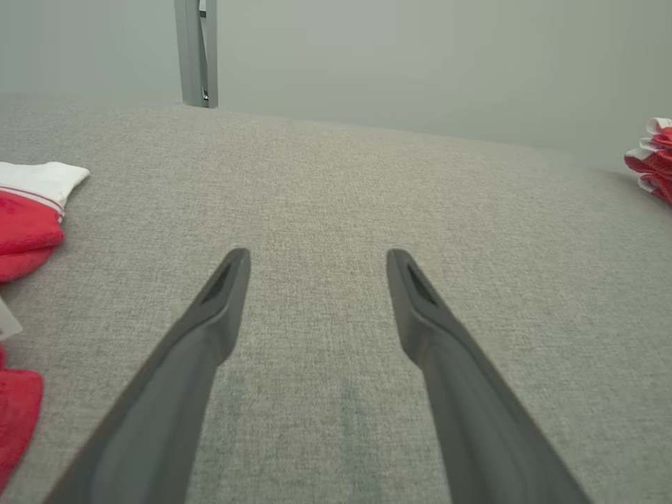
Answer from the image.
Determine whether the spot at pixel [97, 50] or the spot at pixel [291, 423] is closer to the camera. the spot at pixel [291, 423]
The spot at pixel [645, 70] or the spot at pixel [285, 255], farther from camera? the spot at pixel [645, 70]
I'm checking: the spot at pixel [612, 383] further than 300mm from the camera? no
